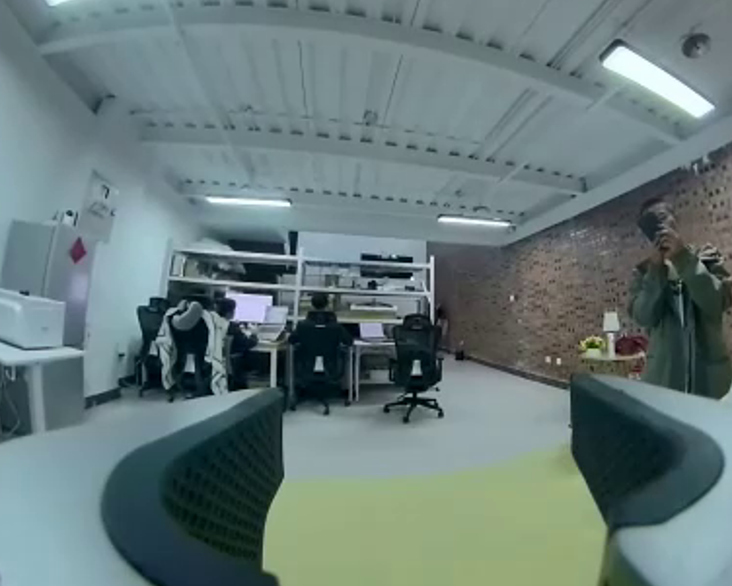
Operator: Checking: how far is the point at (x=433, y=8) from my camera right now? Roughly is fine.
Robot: 48 in, roughly.
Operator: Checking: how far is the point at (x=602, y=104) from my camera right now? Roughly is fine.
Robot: 58 in, roughly.
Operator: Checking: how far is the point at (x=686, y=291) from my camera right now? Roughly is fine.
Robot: 27 in, roughly.
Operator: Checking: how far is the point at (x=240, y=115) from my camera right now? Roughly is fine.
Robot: 96 in, roughly.
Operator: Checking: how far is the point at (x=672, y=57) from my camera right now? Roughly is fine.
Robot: 37 in, roughly.
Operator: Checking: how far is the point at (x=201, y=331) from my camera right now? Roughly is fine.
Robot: 95 in, roughly.
